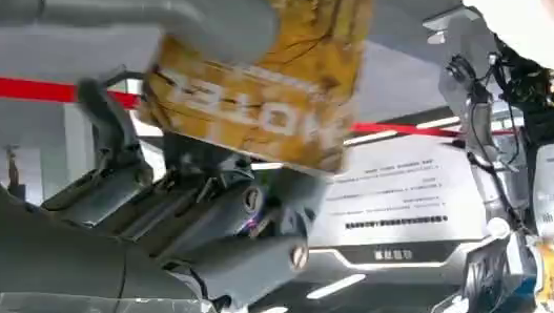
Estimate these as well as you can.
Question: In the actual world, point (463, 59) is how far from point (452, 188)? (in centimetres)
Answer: About 433.5 cm

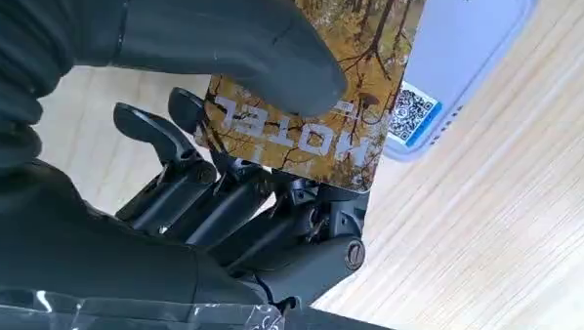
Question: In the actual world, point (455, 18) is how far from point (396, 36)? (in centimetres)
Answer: About 4.2 cm

